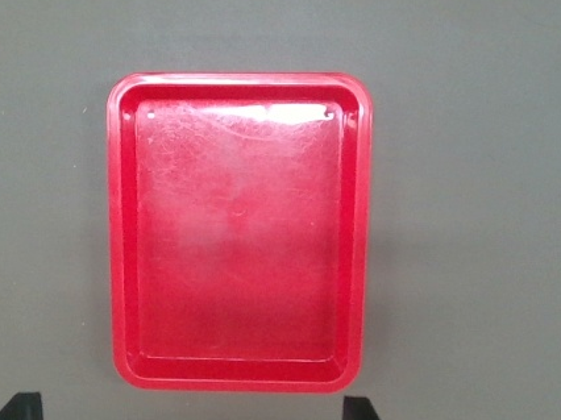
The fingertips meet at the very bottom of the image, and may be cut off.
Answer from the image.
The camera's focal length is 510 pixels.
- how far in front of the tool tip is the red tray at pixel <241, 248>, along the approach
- 392 mm
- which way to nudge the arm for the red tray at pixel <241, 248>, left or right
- right
